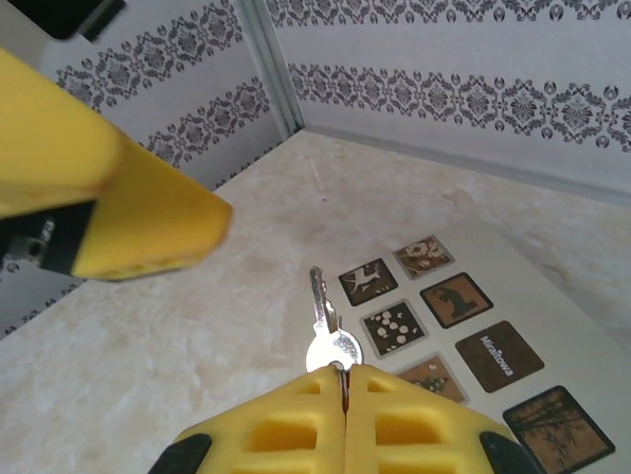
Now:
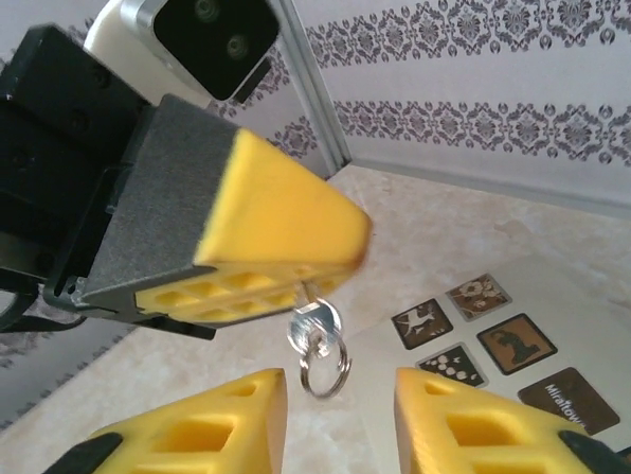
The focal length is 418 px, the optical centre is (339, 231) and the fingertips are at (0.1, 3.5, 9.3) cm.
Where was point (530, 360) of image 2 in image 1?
[468, 314]
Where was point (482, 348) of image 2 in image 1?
[424, 304]
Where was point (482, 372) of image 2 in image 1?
[423, 326]
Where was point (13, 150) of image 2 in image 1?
out of view
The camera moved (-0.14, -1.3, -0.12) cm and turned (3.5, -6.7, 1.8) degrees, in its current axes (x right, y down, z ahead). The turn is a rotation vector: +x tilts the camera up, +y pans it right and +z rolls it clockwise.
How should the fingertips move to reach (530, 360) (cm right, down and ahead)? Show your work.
Same point in image 1: (468, 314)
Lens distortion: small
Corrected for the turn = (468, 314) rotated by (-3.5, 6.7, -1.8) degrees = (529, 340)
Shift in y = 340 - 360 = -20 px
Pixels from centre = 340 - 231 = 109 px
Depth = (focal length × move down - pixels from centre × move ahead) / shift = (418 × (-1.3) - 109 × (-0.12)) / (-20) = (-543.4 - (-13.08)) / (-20) = -530.32 / (-20) = 26.5 cm
Right of the camera ≈ 12.3 cm
Down from the camera ≈ 8.2 cm
Offset = (right, down, depth) - fingertips = (12.3, 8.2, 26.5) - (0.1, 3.5, 9.3) = (12.2, 4.7, 17.2) cm
Would closing now pinch that exact spot? no
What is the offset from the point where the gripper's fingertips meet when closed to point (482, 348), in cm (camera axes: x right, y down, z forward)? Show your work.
Same point in image 1: (424, 304)
Lens distortion: small
Corrected for the turn = (424, 304) rotated by (-3.5, 6.7, -1.8) degrees = (481, 330)
Shift in y = 330 - 348 = -18 px
Pixels from centre = 330 - 231 = 99 px
Depth = (focal length × move down - pixels from centre × move ahead) / shift = (418 × (-1.3) - 99 × (-0.12)) / (-18) = (-543.4 - (-11.88)) / (-18) = -531.52 / (-18) = 29.5 cm
Right of the camera = (x - centre x) × depth / focal length = (482 - 339) × 29.5 / 418 = 10.1 cm
Down from the camera = (y - centre y) × depth / focal length = (348 - 231) × 29.5 / 418 = 8.3 cm
Offset = (right, down, depth) - fingertips = (10.1, 8.3, 29.5) - (0.1, 3.5, 9.3) = (10.0, 4.8, 20.2) cm
Would closing now pinch that exact spot? no
